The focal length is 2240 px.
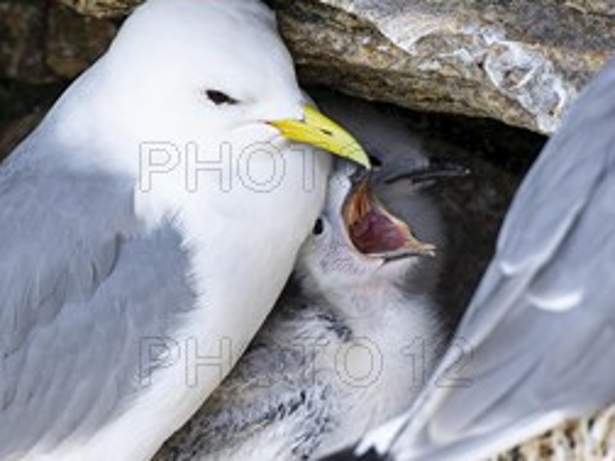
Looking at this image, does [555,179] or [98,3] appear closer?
[555,179]

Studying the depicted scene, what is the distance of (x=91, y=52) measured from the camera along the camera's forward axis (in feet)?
14.7

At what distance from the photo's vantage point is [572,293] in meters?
3.19

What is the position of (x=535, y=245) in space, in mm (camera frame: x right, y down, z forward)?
(331, 21, 3247)

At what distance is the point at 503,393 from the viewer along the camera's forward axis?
3205mm

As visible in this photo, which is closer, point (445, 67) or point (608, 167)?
point (608, 167)

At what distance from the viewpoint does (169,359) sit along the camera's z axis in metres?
3.75

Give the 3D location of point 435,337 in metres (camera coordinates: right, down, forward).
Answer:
(0.24, 0.20, 4.16)

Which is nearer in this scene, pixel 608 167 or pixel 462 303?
pixel 608 167

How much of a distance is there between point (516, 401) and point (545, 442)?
0.31 ft

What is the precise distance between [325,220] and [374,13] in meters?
0.51

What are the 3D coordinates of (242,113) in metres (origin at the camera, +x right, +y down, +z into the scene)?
(-0.11, -0.20, 3.75)

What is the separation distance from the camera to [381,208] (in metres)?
4.21

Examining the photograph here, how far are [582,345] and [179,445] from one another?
3.85 ft

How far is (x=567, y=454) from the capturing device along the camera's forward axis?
10.6 ft

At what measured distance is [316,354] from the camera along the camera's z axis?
4095 mm

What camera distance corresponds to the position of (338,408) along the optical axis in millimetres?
4031

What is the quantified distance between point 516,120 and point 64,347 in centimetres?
89

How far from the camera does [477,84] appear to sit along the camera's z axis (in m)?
3.88

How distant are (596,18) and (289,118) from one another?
0.54 meters

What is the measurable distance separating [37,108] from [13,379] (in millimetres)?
1042
